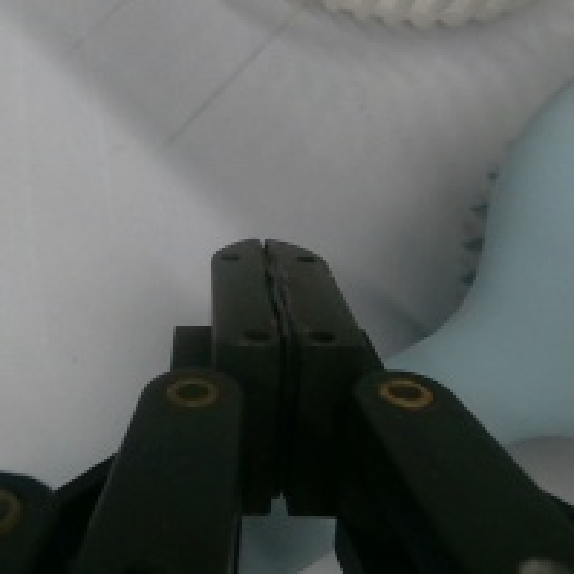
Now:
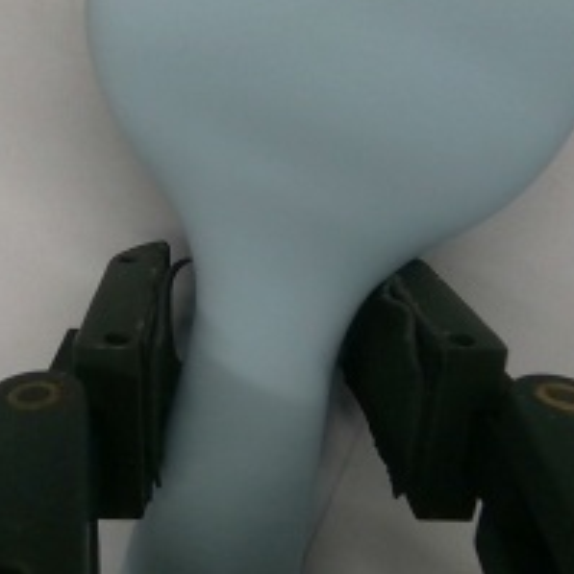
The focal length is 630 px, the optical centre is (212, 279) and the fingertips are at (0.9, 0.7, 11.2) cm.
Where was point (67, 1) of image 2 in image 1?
[402, 146]
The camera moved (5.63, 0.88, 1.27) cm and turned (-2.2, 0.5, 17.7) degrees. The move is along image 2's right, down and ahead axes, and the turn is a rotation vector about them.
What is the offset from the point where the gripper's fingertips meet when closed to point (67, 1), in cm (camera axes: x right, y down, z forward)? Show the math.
Match in image 1: (402, 146)
Lens distortion: small
Corrected for the turn = (402, 146) rotated by (2.2, -0.5, -17.7) degrees = (345, 70)
Parallax in x = 345 - 67 = 278 px
Pixels from centre = 345 - 212 = 133 px
Depth = (focal length * move right - pixels from centre * move ahead) / parallax = (630 * 5.63 - 133 * 1.27) / 278 = (3546.9 - 168.91) / 278 = 3377.99 / 278 = 12.2 cm
Right of the camera = (x - centre x) * depth / focal length = (67 - 212) * 12.2 / 630 = -2.8 cm
Down from the camera = (y - centre y) * depth / focal length = (1 - 279) * 12.2 / 630 = -5.4 cm
Offset = (right, down, depth) - fingertips = (-2.8, -5.4, 12.2) - (0.9, 0.7, 11.2) = (-3.7, -6.1, 1.0) cm
Would the fingertips close on that exact spot? no
